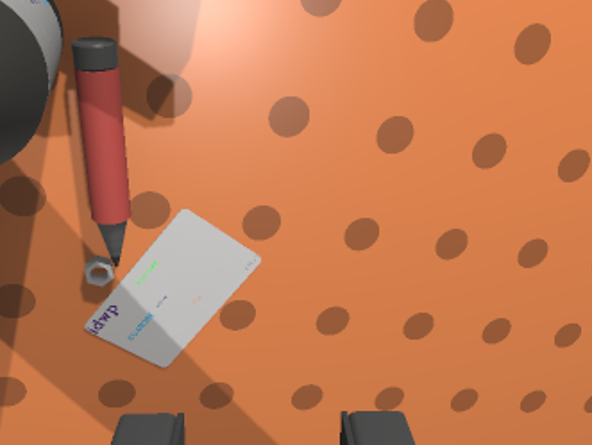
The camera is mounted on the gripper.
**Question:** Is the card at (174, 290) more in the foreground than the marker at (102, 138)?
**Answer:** no

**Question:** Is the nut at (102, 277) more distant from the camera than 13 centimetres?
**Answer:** yes

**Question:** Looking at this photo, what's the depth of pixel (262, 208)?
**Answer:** roughly 30.9 centimetres

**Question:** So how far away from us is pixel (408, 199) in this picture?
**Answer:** roughly 33.2 centimetres

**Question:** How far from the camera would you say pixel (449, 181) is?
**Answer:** roughly 33.4 centimetres

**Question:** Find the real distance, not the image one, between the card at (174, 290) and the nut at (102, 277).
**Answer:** roughly 3.8 centimetres

